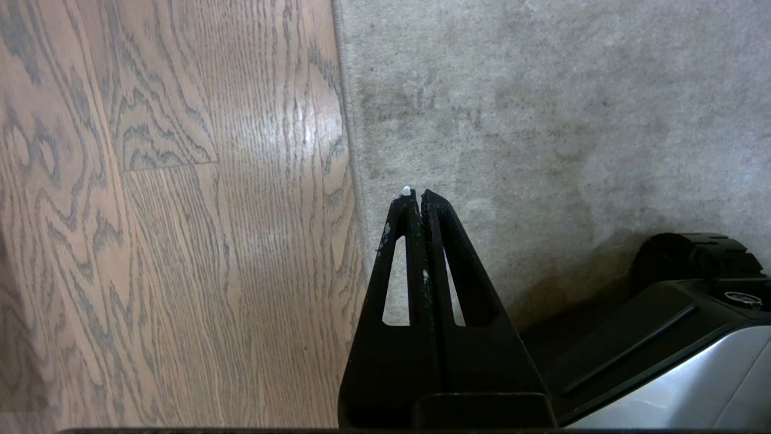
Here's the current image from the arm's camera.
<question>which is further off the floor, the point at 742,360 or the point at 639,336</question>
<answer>the point at 742,360</answer>
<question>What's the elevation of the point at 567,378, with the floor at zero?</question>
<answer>19.9 cm</answer>
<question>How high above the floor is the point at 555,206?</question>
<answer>0.0 cm</answer>
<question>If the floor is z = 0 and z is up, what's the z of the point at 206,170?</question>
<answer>0.0 cm</answer>
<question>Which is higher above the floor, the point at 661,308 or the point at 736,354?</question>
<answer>the point at 736,354</answer>
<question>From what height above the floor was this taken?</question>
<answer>48.1 cm</answer>
